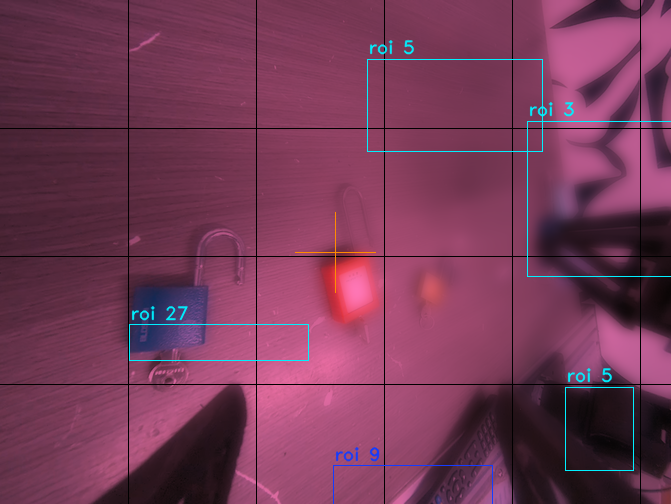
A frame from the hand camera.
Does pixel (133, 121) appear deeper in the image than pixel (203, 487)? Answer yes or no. Yes.
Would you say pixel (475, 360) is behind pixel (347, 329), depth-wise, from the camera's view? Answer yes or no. Yes.
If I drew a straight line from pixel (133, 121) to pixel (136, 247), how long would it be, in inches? 2.8 in.
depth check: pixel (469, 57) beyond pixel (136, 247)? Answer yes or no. Yes.
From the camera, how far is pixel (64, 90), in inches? 6.7 in.
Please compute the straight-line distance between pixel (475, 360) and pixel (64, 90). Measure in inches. 17.0 in.
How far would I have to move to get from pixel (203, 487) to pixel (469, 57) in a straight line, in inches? 18.9 in.
